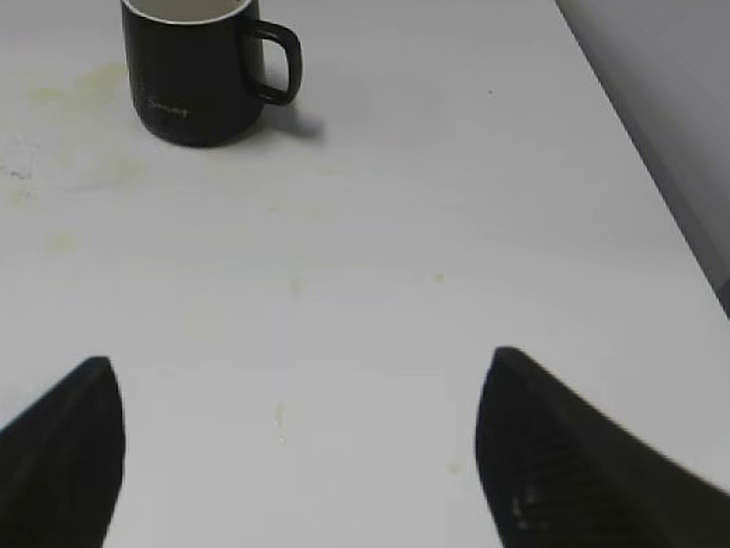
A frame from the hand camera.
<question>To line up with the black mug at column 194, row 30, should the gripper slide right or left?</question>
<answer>left</answer>
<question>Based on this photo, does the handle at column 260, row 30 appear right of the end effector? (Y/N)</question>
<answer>N</answer>
